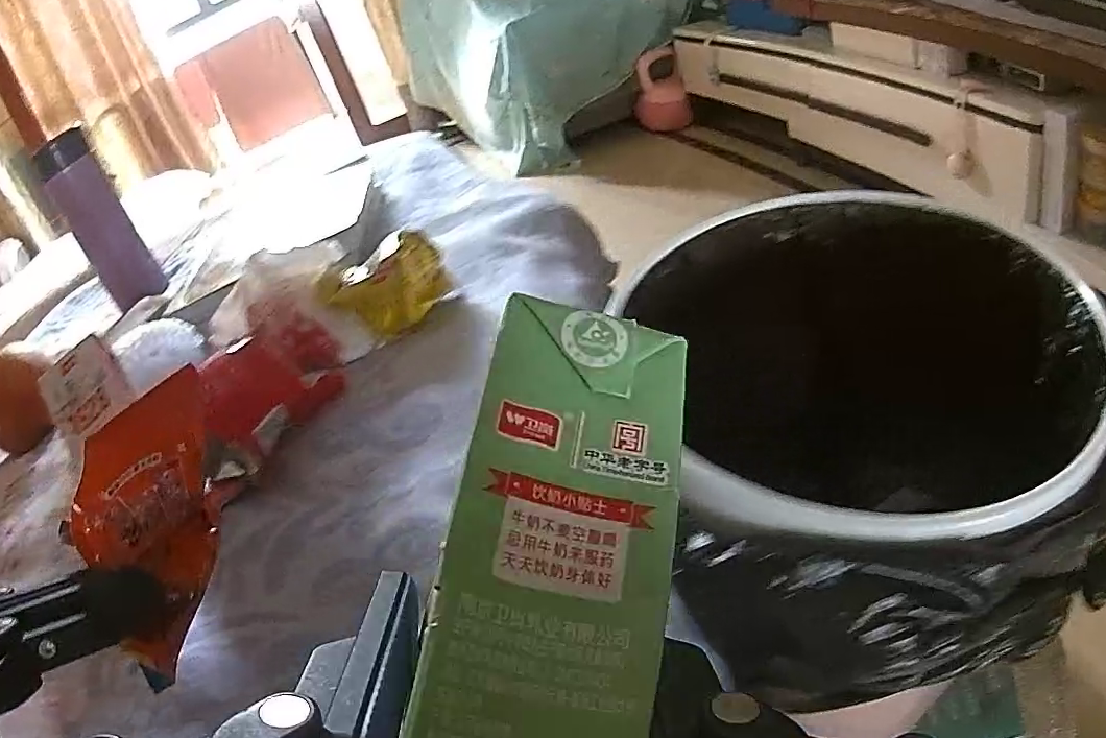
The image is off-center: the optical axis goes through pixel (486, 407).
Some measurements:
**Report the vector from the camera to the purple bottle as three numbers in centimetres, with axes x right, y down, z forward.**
(-39.2, -22.5, 46.8)

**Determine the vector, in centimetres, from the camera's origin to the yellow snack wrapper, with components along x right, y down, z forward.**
(-5.1, -7.0, 31.4)

